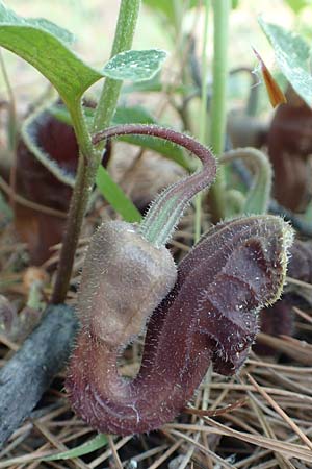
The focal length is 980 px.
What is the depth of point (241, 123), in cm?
25.0
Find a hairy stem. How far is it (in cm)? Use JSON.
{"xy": [174, 192], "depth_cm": 15.2}
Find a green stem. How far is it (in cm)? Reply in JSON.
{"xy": [76, 202], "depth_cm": 16.9}
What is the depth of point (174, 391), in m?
0.16
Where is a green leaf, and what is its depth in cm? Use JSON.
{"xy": [134, 65], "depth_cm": 14.1}
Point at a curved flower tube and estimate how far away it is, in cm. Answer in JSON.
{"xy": [176, 318], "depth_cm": 15.5}
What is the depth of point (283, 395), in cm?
17.9
